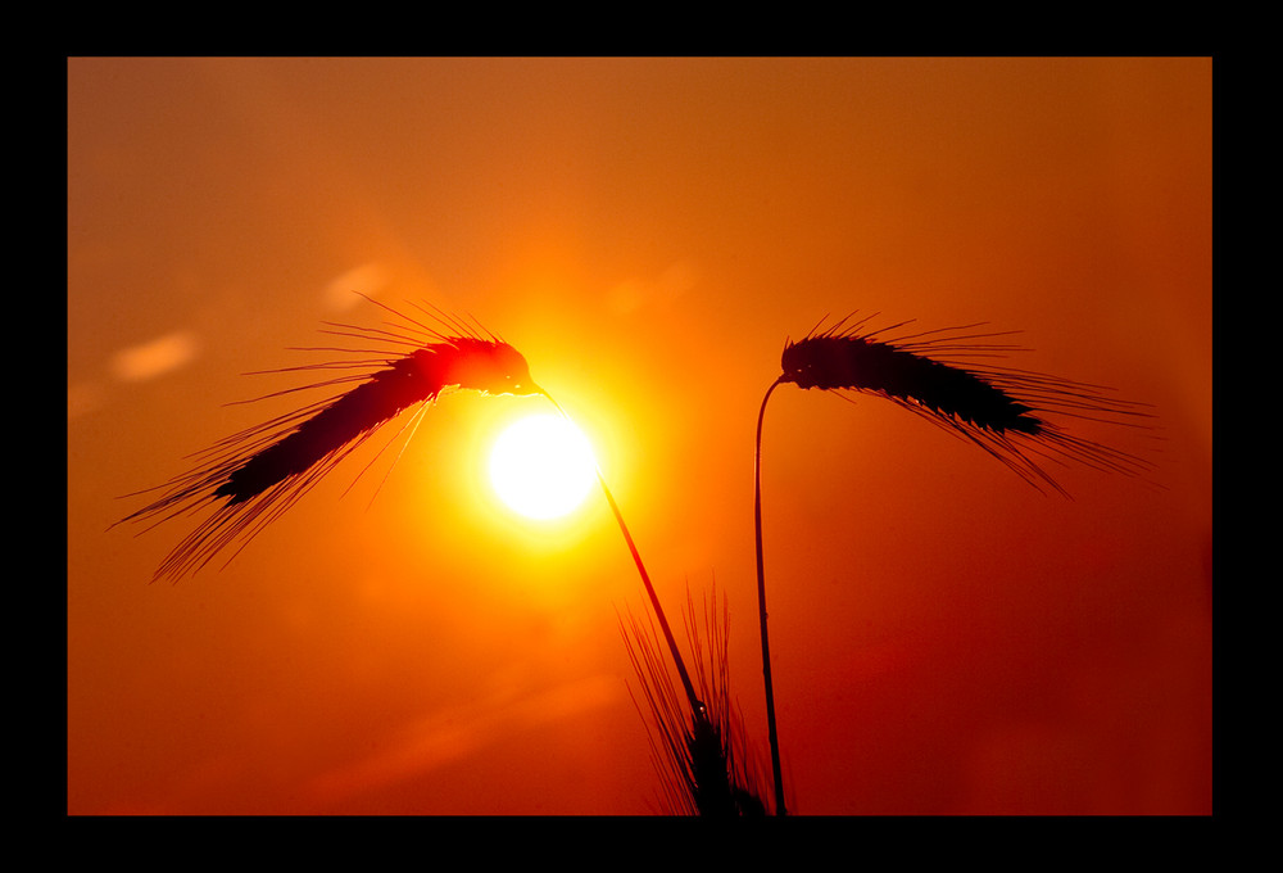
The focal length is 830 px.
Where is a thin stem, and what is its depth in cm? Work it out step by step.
Position in the image: (761, 592)
Endpoints: (769, 388), (776, 812)
Apparent size = √((776 − 769)² + (812 − 388)²) = 424 px
Physical size ≈ 13.5 cm
Depth = focal length × physical size ÷ apparent size = 830 × 13.5 ÷ 424 = 26.4 cm
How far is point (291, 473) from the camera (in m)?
0.242
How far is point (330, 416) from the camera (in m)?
0.244
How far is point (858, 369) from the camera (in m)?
0.263
